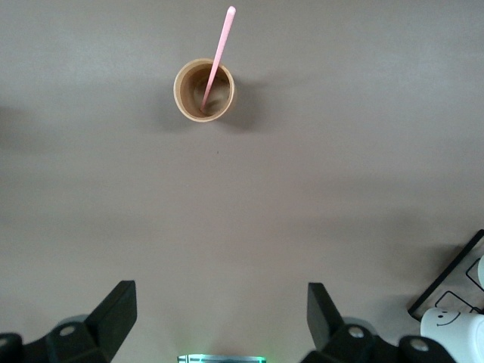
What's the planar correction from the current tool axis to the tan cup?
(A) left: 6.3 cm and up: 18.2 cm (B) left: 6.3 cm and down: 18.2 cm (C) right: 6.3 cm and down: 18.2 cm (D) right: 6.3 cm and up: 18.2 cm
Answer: A
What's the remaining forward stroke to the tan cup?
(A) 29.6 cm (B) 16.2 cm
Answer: A
